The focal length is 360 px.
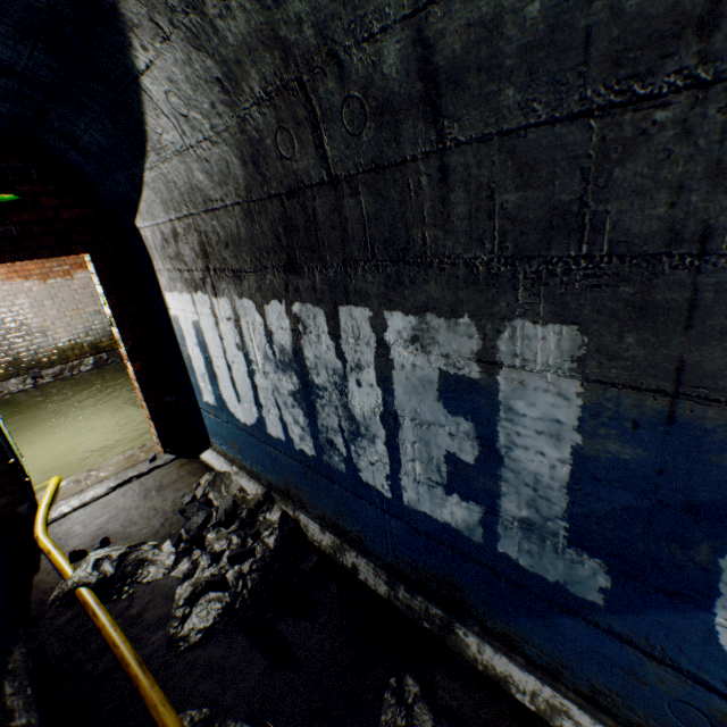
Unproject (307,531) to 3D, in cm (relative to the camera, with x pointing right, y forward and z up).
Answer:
(-41, 264, -122)

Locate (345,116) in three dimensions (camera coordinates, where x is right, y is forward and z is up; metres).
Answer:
(-0.06, 1.24, 0.84)

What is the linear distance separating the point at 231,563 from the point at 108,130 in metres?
2.81

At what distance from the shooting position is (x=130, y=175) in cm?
250

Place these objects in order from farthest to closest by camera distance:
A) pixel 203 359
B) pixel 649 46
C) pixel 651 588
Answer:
1. pixel 203 359
2. pixel 651 588
3. pixel 649 46

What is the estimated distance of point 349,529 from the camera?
235 centimetres

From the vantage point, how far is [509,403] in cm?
125

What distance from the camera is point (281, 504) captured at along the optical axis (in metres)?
2.88

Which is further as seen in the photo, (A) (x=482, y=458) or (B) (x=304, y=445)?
(B) (x=304, y=445)

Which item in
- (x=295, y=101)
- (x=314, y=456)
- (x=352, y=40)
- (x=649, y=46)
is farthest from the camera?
(x=314, y=456)

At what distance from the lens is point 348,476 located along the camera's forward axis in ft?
7.00

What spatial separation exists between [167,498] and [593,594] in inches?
129

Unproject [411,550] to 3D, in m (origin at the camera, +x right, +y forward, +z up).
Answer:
(0.26, 1.96, -1.01)

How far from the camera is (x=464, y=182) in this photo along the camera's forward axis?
3.58 ft

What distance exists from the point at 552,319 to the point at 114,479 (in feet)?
13.6

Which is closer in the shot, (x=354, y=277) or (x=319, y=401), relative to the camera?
(x=354, y=277)

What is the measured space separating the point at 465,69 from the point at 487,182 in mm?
280

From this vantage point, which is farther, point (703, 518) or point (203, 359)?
point (203, 359)

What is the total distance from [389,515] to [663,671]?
3.86 feet

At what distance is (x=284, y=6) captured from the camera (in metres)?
1.10

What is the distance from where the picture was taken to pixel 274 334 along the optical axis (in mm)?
2141

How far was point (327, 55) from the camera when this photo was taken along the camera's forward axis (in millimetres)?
1140

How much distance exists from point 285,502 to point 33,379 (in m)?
6.67
